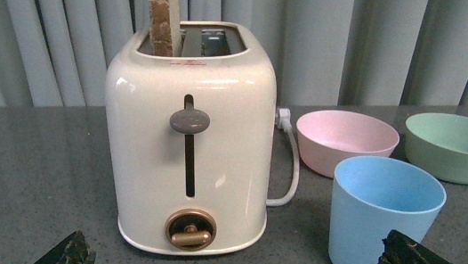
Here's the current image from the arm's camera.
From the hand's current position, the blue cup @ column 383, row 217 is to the right.
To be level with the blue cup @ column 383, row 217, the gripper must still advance 0.108 m.
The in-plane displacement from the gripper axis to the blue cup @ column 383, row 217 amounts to 0.116 m right and 0.081 m down.
